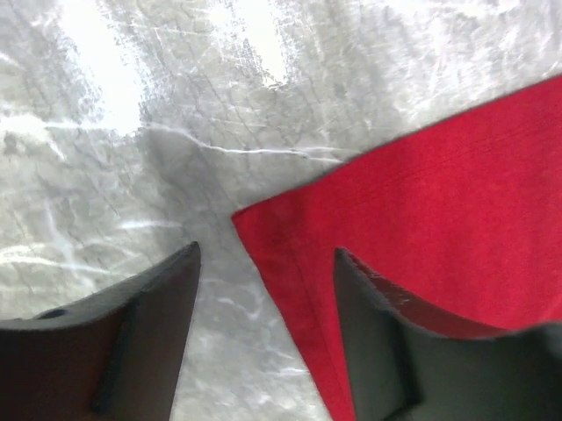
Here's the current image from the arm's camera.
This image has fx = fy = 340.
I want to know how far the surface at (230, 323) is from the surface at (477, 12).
Roughly 19.0 centimetres.
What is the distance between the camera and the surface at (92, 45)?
Roughly 12.7 centimetres.
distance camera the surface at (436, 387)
Roughly 5.6 centimetres.
